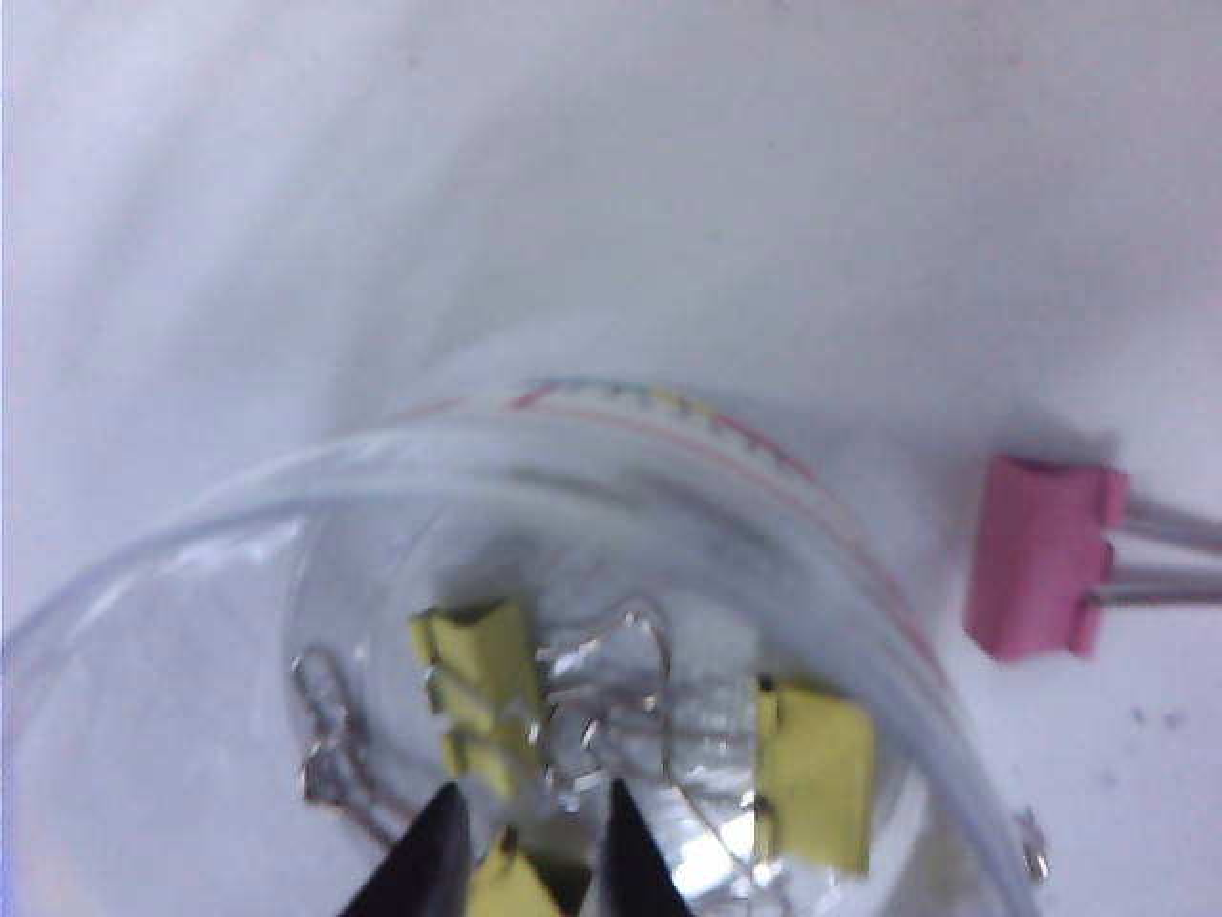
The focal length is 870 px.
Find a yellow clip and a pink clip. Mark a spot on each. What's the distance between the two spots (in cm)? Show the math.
Yellow clip: at (816, 746), depth: about 12.3 cm
Pink clip: at (1041, 562), depth: about 11.3 cm
Gap across the image: about 3.8 cm
Depth gap = 12.3 - 11.3 = 1.0 cm
Total distance = sqrt(gap across the image^2 + depth gap^2) = sqrt(3.8^2 + 1.0^2) = 3.9 cm
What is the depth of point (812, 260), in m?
0.120
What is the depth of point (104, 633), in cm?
14.6
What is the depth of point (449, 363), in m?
0.129
